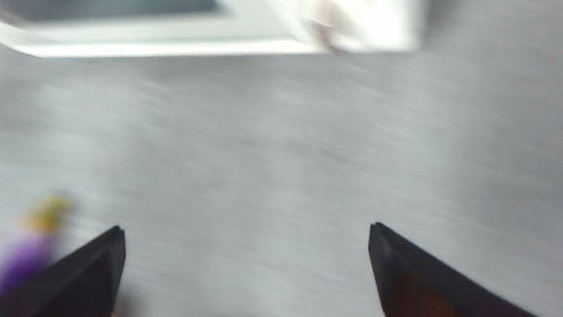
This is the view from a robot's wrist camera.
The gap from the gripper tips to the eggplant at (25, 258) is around 0.348 meters.
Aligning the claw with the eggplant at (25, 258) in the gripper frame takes 0.193 meters left and 0.178 meters down.
